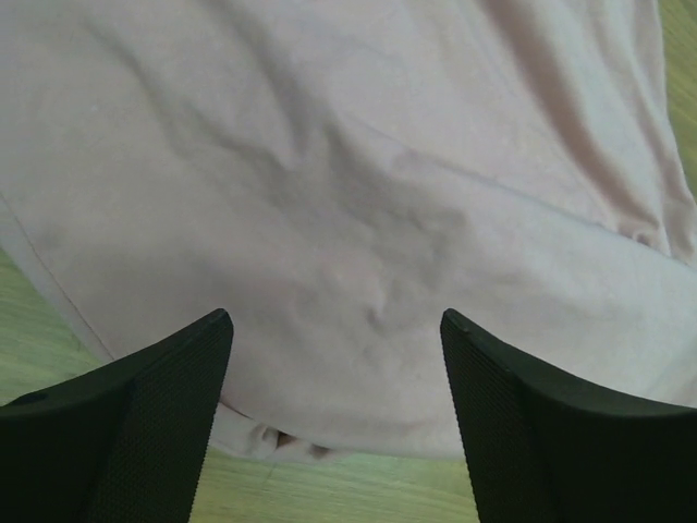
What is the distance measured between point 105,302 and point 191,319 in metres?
0.037

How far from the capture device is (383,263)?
0.769ft

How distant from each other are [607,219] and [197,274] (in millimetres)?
274

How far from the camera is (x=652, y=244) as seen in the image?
0.319 metres

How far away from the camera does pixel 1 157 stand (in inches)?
6.66

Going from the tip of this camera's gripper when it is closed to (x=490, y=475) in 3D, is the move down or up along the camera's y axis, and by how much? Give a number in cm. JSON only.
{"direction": "down", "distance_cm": 3.0}

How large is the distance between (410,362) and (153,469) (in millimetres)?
171

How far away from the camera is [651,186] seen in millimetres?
317

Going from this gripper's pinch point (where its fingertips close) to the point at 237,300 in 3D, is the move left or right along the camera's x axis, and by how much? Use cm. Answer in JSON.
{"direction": "left", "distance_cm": 4.8}

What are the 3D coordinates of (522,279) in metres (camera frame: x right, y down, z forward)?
(0.098, 0.007, 0.243)

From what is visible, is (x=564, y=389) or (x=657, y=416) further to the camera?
(x=564, y=389)

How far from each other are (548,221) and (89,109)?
241 mm

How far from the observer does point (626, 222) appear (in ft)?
1.008

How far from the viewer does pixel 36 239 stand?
174mm

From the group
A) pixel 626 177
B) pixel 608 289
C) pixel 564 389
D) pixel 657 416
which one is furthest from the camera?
pixel 626 177

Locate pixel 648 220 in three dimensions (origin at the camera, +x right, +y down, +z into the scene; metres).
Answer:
(0.223, -0.035, 0.317)

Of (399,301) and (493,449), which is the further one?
(399,301)

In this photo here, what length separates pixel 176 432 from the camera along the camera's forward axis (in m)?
0.103

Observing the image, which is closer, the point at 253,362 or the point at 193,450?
the point at 193,450

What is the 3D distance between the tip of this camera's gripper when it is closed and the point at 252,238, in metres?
0.079

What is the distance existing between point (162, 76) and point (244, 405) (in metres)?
0.158

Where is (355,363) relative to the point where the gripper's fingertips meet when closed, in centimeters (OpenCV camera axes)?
(0.9, 3.3, 8.2)

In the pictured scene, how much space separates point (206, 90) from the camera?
7.75 inches

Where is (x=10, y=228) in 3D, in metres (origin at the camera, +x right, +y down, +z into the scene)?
(-0.138, -0.016, 0.171)

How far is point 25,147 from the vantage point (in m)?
0.172

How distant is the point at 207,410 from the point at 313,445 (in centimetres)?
11.5

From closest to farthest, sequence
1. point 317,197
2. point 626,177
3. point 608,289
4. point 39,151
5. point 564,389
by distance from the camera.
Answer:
point 564,389
point 39,151
point 317,197
point 608,289
point 626,177
